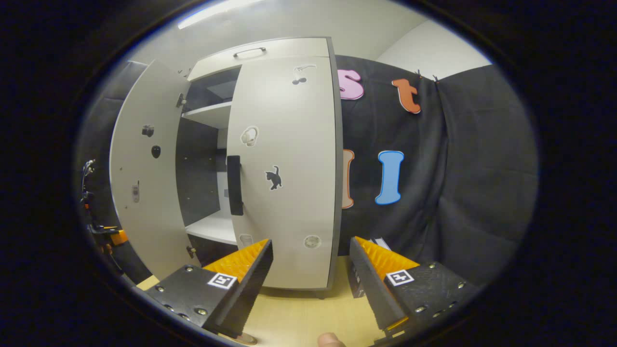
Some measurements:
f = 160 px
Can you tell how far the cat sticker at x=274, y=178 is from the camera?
34.7 centimeters.

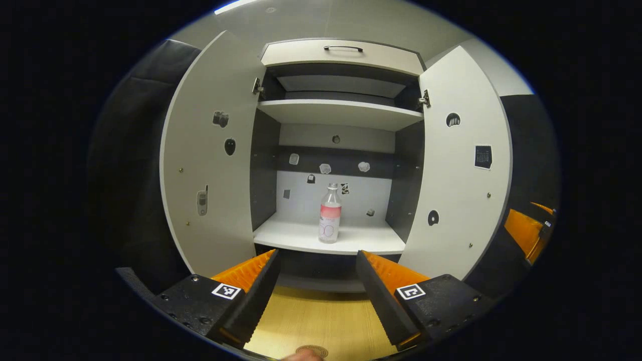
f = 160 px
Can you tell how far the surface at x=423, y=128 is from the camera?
35.5 centimeters.

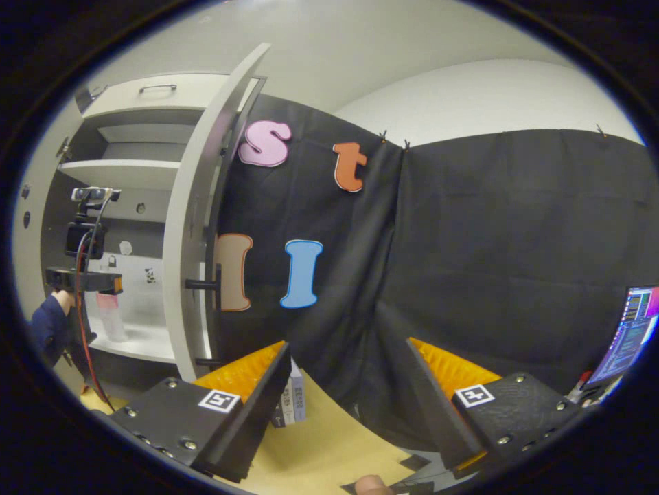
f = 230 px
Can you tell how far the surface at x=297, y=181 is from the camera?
82.2 centimeters.

